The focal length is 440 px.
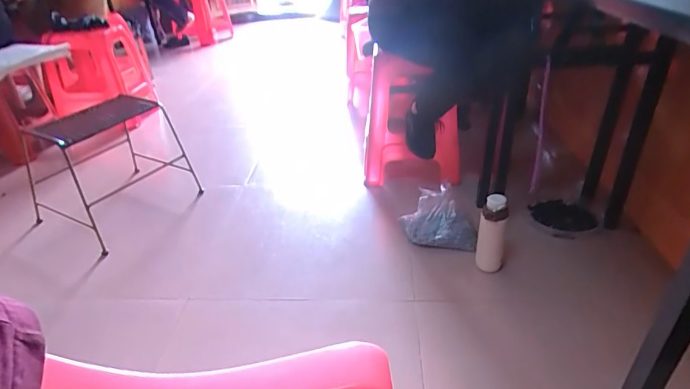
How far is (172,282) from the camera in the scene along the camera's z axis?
1304mm

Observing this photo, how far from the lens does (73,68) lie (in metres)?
2.318

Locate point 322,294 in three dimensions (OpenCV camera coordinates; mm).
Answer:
(-59, 267, 1170)

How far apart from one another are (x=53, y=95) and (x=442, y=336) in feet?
7.561

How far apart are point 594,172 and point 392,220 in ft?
2.177

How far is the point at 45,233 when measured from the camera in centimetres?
155.7

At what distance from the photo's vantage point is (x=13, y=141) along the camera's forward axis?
6.524 feet

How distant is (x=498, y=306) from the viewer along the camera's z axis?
1.055 meters

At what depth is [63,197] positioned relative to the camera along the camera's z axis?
1.413 metres

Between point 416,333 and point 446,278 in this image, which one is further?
point 446,278

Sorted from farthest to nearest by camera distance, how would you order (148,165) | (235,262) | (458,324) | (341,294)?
(148,165)
(235,262)
(341,294)
(458,324)

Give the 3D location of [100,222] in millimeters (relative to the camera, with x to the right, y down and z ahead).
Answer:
(-843, 97, 1508)

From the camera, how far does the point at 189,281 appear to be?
4.213 feet

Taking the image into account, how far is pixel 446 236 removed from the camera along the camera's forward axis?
50.69 inches

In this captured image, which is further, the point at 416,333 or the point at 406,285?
the point at 406,285

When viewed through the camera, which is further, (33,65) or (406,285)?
(33,65)

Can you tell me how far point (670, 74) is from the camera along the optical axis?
3.651 ft

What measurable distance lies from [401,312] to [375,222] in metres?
0.359

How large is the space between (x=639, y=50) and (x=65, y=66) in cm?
256.5

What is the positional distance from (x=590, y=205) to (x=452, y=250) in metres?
0.514

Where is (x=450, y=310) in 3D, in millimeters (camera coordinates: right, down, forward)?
(262, 288, 1088)

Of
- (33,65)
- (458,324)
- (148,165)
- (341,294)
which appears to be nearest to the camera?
(458,324)

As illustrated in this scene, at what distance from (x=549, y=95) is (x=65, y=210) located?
178.3 cm
